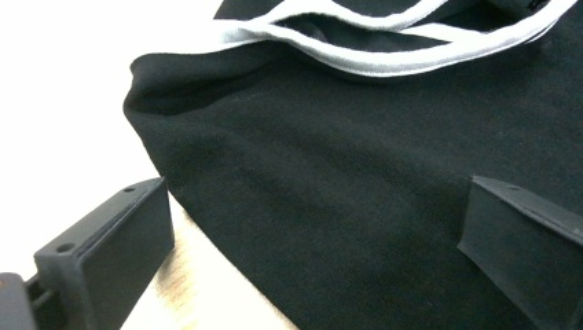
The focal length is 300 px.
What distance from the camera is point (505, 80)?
0.121 meters

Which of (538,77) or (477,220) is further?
(538,77)

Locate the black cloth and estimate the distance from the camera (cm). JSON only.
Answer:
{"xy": [330, 171], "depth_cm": 10.0}

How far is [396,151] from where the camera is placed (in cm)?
9.7

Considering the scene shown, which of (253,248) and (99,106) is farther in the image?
(99,106)

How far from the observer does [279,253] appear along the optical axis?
0.294 ft

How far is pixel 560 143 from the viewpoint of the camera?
0.326 ft

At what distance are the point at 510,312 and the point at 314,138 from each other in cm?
7.4

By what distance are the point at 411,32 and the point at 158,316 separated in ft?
0.486

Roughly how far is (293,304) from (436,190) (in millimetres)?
54

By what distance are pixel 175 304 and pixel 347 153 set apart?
0.244 ft

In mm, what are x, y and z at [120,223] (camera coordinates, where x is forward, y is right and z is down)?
(66, -38, 13)

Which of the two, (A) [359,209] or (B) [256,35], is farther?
(B) [256,35]

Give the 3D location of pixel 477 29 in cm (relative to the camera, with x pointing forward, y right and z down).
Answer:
(13.4, 8.4, -6.1)

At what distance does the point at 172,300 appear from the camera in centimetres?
9.2

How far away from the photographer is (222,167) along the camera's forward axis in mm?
104

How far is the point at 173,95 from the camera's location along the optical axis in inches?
4.86

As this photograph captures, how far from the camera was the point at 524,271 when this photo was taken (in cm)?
6.7
